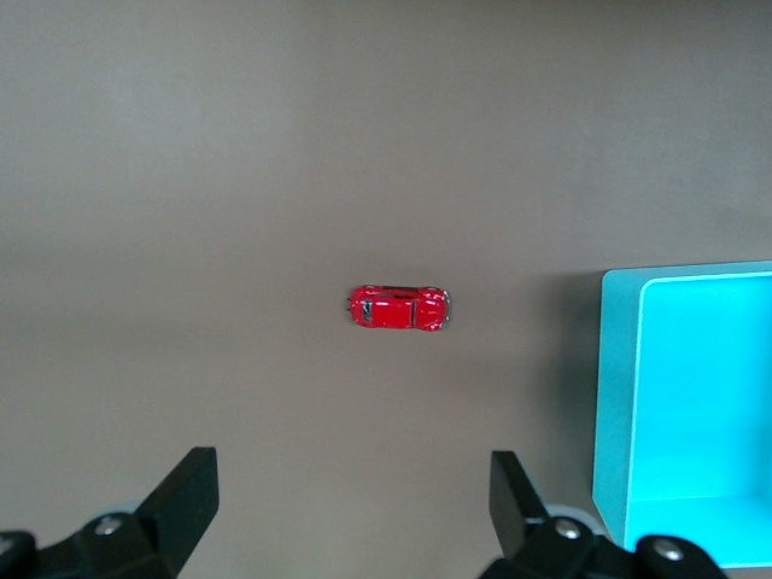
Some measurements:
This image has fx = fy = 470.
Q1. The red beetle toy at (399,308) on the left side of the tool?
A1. No

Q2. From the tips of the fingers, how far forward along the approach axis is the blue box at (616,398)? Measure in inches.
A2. 13.1 inches

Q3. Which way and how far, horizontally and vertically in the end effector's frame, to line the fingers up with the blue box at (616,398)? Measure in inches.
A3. 10.4 inches right, 3.8 inches down

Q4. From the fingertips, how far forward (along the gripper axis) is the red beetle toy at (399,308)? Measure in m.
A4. 0.342 metres

